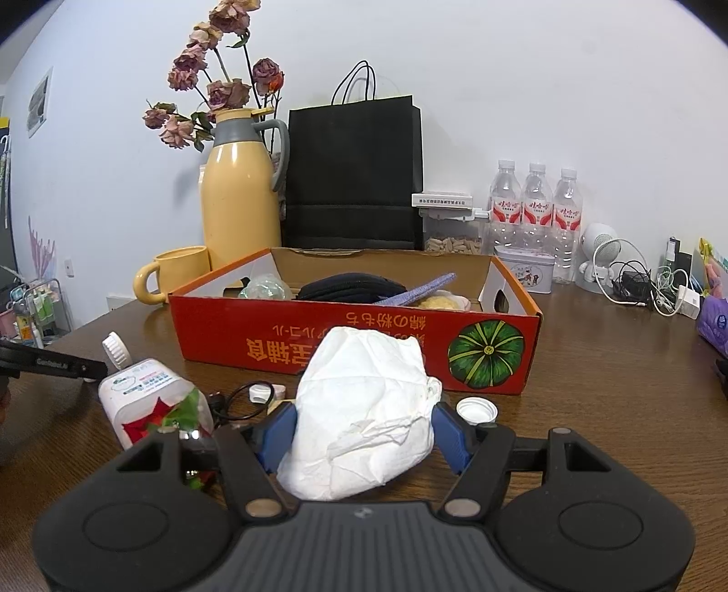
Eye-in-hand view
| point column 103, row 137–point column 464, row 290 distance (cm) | 134.5 |
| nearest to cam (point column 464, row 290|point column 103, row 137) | point column 464, row 290 |
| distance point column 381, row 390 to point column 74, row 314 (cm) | 188.7 |
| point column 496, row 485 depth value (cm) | 6.4 |
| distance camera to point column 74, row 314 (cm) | 126.8 |
